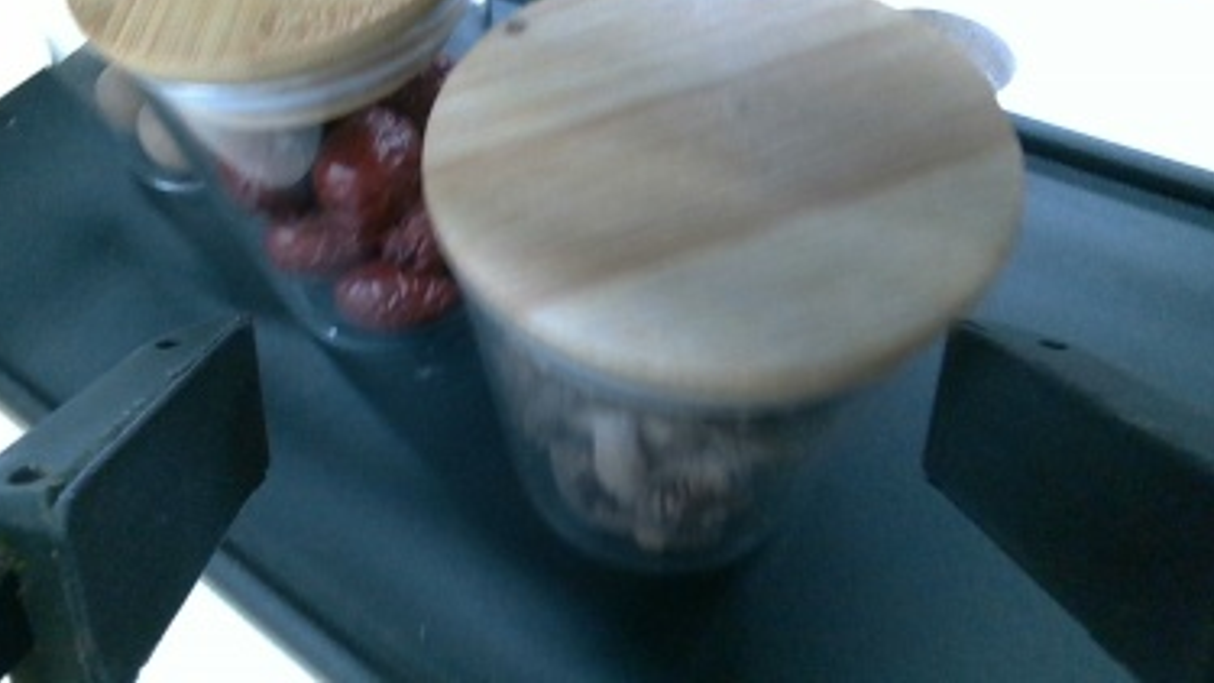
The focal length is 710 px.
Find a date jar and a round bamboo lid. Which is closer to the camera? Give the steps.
Date jar: pixel (280, 14), depth ≈ 10.1 cm
Round bamboo lid: pixel (723, 156), depth ≈ 8.1 cm
Depths: 8.1 < 10.1
Closer: round bamboo lid
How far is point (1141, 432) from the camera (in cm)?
6.5
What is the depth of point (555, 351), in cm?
7.1
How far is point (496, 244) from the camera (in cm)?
7.6
